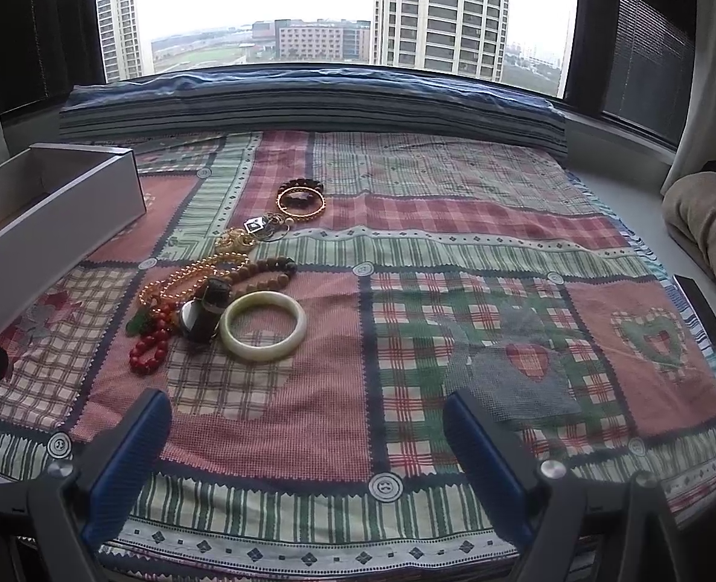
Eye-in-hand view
camera to the surface at 169,226 distance pls
Give it in inches.
Answer: 17.2
Quick one: depth of the surface at 279,341? Give it in inches.
Answer: 12.7
Given 5.9 inches, is the surface at 485,372 nearer the camera than that? Reply YES or NO.
Answer: NO
Using depth, how far is the surface at 504,267 from the surface at 363,261? Give it in inches.
Answer: 6.8
Distance of the surface at 363,261 from the lens? Give it in inches.
Answer: 16.3
Work out how far the surface at 279,341 is from the surface at 485,372. Give it in inches.
Answer: 7.2
Let me know whether the surface at 504,267 is farther from the camera than 8 inches. Reply YES or NO.
Answer: YES
